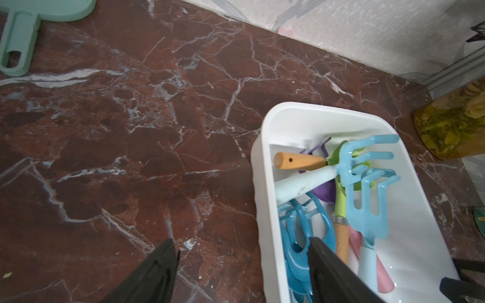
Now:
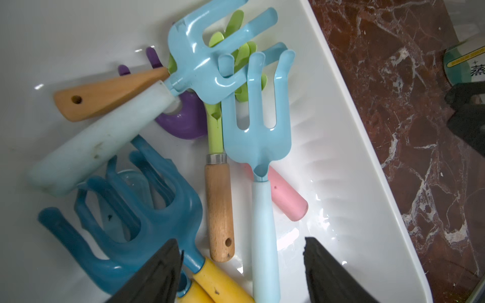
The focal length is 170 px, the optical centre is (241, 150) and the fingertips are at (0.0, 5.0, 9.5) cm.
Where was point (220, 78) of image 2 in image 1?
[349, 173]
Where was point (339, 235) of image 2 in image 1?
out of view
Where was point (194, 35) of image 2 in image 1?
[350, 150]
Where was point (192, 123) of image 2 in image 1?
[326, 192]
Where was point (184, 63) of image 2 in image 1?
[341, 161]
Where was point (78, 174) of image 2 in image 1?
[289, 199]
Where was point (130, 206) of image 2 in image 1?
[302, 229]
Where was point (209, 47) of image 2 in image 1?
[352, 157]
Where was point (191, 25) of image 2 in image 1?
[352, 145]
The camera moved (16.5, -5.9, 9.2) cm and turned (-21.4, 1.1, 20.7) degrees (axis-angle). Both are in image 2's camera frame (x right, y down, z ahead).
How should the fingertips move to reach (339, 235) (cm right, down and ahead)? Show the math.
Match in image 1: out of view, so can't triangulate
Estimated depth ≈ 19.5 cm
Right of the camera ≈ 11.2 cm
Down from the camera ≈ 9.1 cm
Offset = (right, down, depth) − fingertips = (11.2, 9.1, 19.5) − (0.0, 5.0, 9.5) = (11.2, 4.1, 10.0) cm
Is that point where the fingertips would close? no
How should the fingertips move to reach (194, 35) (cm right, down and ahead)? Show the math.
Match in image 1: (350, 150)
Lens distortion: small
Corrected for the turn = (350, 150) rotated by (21.4, -1.1, -20.7) degrees = (338, 41)
Disparity in x = 338 − 194 = 144 px
Pixels from centre = 338 − 241 = 97 px
Depth = (focal length × move right − pixels from centre × move ahead) / disparity = (170 × 16.5 − 97 × 9.2) / 144 = (2805 − 892.4) / 144 = 1912.6 / 144 = 13.3 cm
Right of the camera ≈ -3.7 cm
Down from the camera ≈ -8.4 cm
Offset = (right, down, depth) − fingertips = (-3.7, -8.4, 13.3) − (0.0, 5.0, 9.5) = (-3.7, -13.4, 3.8) cm
Is that point where the fingertips would close? no
